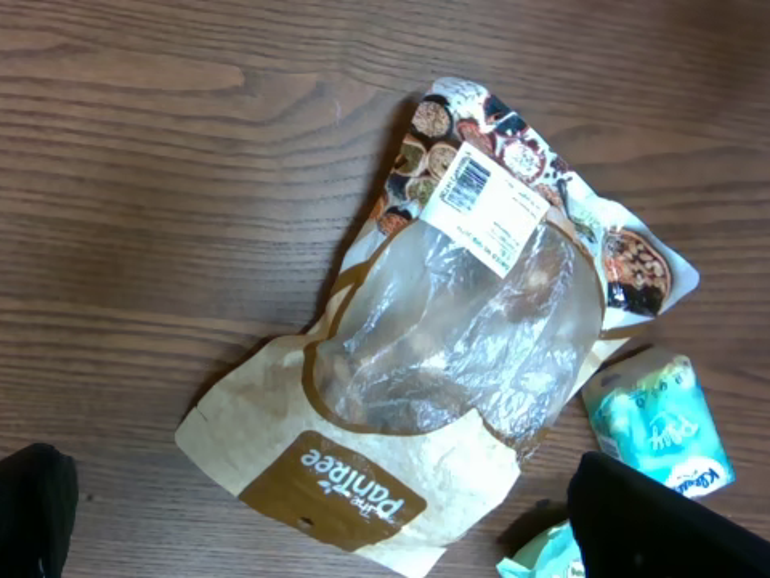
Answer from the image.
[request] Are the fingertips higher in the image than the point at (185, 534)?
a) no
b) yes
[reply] b
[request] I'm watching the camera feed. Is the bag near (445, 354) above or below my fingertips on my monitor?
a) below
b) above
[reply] b
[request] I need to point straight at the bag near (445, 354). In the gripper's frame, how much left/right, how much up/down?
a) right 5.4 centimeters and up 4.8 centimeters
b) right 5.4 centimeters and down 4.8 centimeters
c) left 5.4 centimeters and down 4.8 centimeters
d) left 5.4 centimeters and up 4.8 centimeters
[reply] b
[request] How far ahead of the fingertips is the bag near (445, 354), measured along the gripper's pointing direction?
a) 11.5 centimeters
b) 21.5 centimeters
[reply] a
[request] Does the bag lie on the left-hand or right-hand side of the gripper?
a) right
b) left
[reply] a
